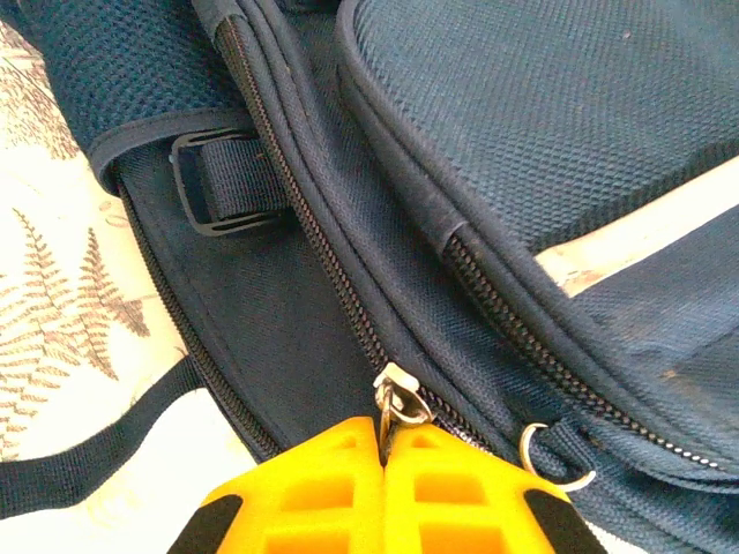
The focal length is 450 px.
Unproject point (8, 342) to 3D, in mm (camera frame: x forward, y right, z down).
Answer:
(162, -133, 24)

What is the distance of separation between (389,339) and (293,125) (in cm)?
5.7

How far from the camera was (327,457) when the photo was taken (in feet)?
0.241

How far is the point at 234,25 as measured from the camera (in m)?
0.118

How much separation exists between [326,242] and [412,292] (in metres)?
0.024

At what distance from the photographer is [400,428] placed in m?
0.084

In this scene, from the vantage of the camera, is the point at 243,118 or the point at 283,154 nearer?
the point at 283,154

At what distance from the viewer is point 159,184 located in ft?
0.533

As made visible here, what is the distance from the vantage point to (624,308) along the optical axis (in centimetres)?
9.6

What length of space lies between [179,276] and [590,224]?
135mm

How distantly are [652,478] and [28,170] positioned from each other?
231 millimetres

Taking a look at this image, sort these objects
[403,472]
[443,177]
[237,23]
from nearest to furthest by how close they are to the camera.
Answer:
[403,472]
[443,177]
[237,23]

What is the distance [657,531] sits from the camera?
0.336 ft

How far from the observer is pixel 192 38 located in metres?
0.156

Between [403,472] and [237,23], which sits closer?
[403,472]

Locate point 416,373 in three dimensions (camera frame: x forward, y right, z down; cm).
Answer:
(9.4, 0.9, 2.0)

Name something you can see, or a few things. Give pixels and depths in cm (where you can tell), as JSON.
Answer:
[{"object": "buckle", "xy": [189, 200], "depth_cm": 15.1}, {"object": "long zipper", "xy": [290, 186]}]

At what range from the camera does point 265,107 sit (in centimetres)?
11.2
